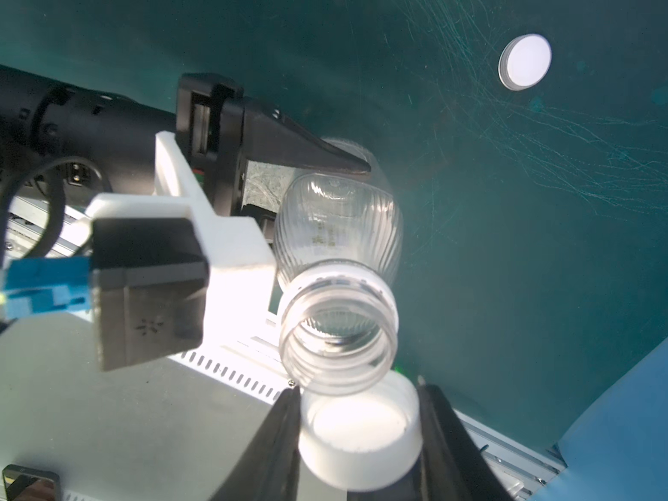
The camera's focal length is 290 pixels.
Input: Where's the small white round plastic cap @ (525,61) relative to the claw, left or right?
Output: Right.
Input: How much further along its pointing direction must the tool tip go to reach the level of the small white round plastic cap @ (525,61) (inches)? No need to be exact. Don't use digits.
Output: Nine inches.
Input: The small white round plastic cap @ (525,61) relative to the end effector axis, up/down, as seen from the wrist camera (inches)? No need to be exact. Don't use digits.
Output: Up: four inches.
